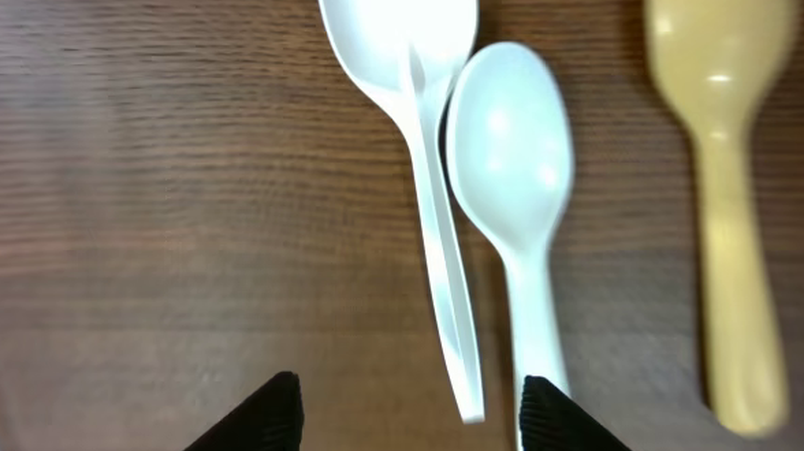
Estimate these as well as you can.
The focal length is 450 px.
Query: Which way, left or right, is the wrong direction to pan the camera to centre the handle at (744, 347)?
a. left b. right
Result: a.
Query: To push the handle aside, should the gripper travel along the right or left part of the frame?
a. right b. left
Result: a.
